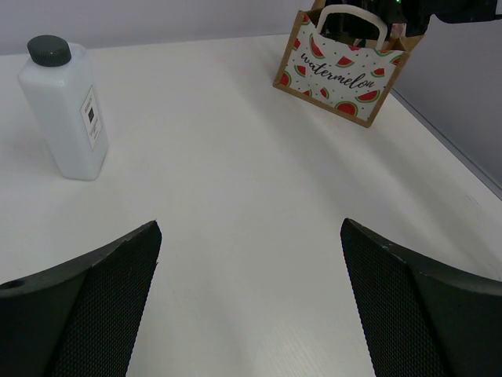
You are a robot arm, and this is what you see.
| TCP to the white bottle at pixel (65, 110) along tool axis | 18 cm. |
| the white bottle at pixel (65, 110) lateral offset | Left 19 cm. |
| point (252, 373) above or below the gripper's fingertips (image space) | Below. |
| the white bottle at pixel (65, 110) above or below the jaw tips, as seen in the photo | Above. |
